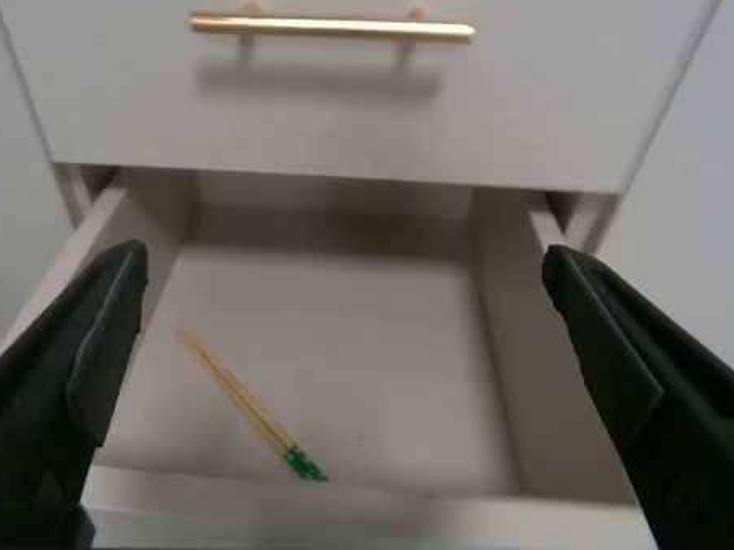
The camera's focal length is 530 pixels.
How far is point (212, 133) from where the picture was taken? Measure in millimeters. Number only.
325

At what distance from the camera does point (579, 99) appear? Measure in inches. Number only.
12.5

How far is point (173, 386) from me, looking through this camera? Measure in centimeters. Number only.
40.5

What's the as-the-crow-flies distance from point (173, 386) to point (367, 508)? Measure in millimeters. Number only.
254

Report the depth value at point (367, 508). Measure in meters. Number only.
0.204

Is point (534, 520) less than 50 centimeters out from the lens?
Yes.

